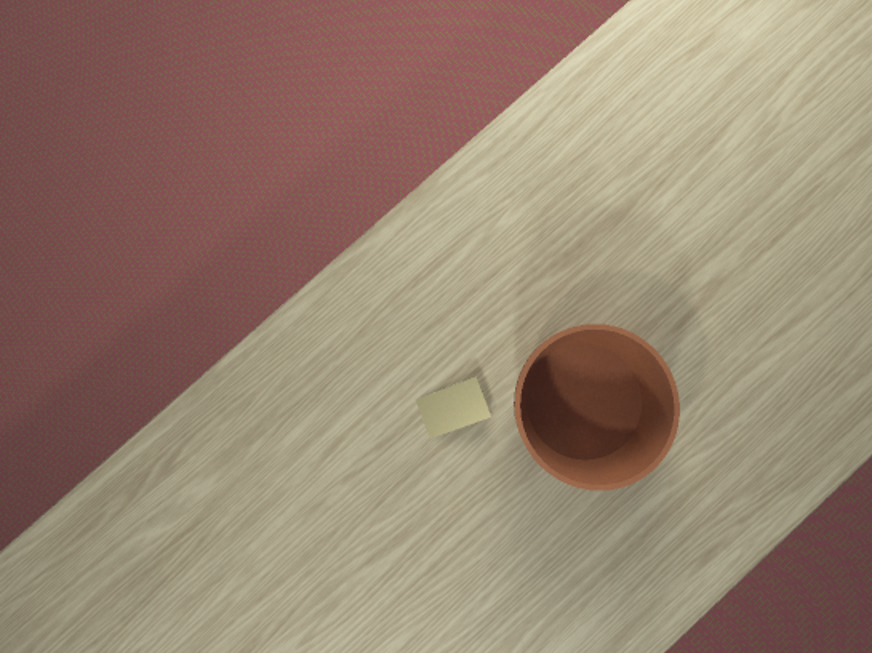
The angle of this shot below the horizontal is 86°.
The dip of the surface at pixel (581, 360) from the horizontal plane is 0°.
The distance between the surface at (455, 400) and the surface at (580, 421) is 13 centimetres.
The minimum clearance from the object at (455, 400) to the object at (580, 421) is 3 centimetres.
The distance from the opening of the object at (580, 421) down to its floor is 8 centimetres.
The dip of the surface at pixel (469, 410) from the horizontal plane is 15°.
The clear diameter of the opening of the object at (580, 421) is 14 centimetres.
